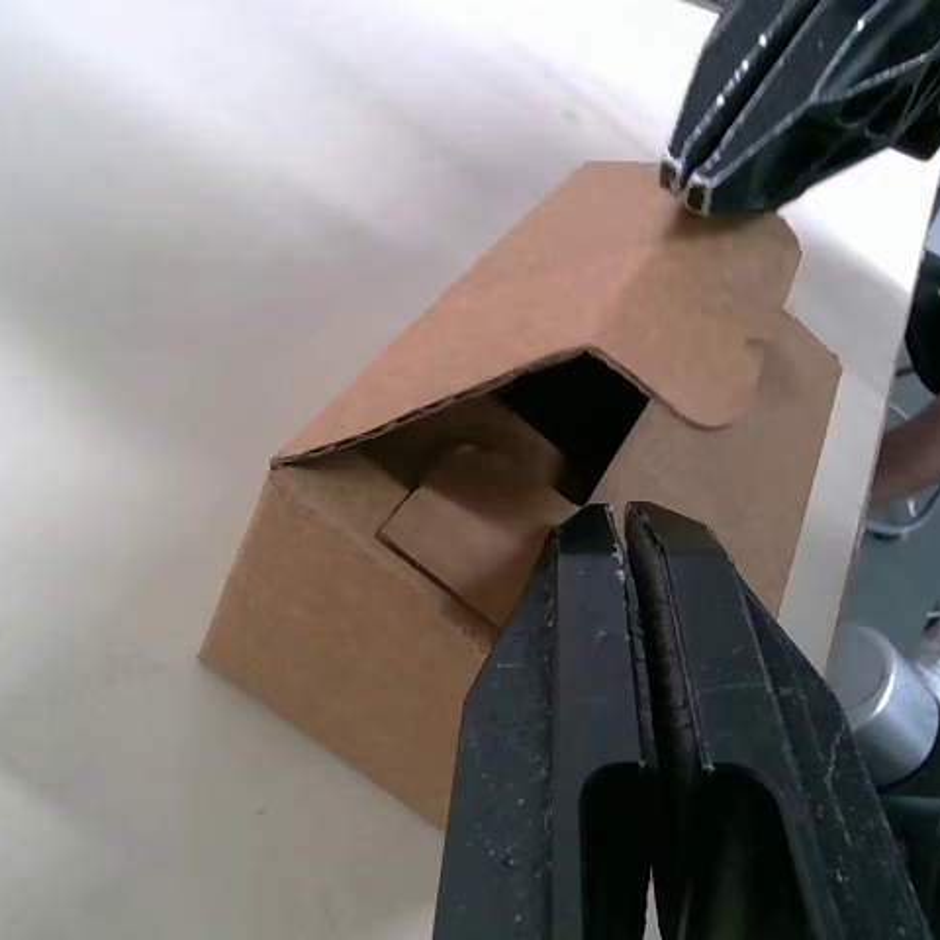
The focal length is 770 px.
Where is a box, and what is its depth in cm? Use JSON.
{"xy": [615, 357], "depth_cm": 9.3}
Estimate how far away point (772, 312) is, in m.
0.122
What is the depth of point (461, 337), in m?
0.103
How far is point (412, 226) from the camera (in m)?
0.222
